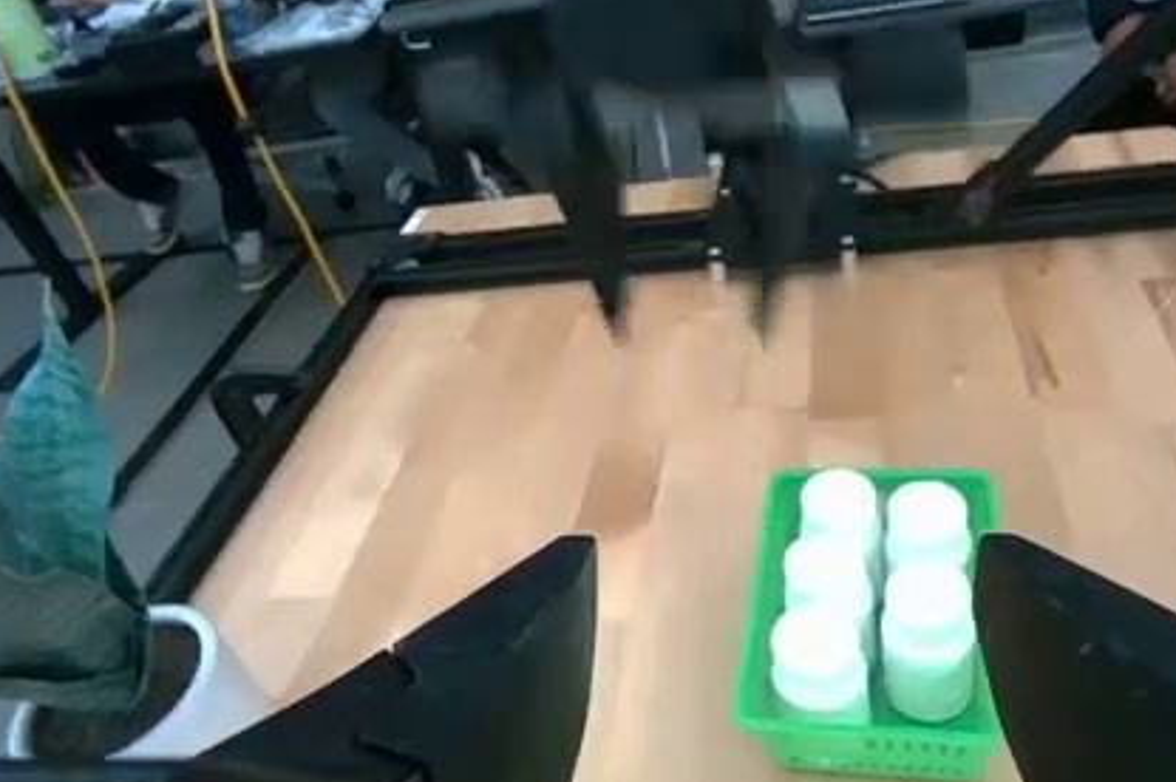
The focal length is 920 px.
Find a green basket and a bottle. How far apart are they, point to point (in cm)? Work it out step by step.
Green basket: at (902, 746), depth: about 36.8 cm
Bottle: at (820, 664), depth: about 37.2 cm
Offset across the image: about 4.6 cm
Depth offset = 37.2 - 36.8 = 0.4 cm
Straight-line distance = sqrt(offset across the image^2 + depth offset^2) = sqrt(4.6^2 + 0.4^2) = 4.6 cm
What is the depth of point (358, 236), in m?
3.14
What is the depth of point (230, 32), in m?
2.10
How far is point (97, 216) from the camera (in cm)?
357.6
